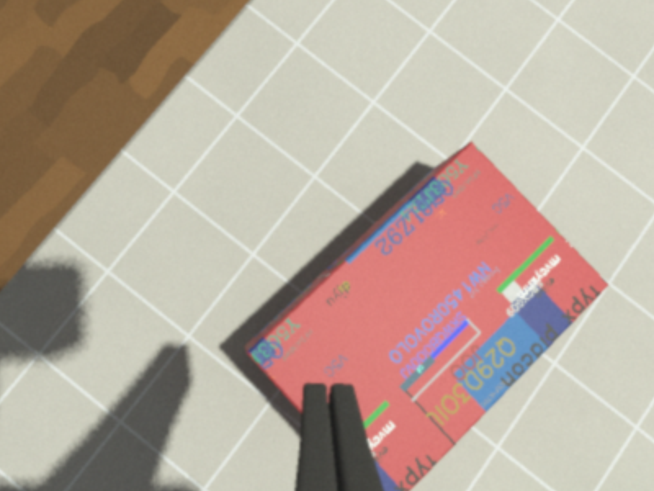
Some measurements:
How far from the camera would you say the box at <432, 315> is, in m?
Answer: 0.244 m
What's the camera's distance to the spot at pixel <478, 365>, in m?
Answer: 0.244 m
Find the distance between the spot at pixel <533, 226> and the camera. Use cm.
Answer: 25.2 cm
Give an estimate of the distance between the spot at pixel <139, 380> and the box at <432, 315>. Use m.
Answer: 0.123 m
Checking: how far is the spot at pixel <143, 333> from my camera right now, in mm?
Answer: 273 mm
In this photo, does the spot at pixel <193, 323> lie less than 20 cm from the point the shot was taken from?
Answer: no
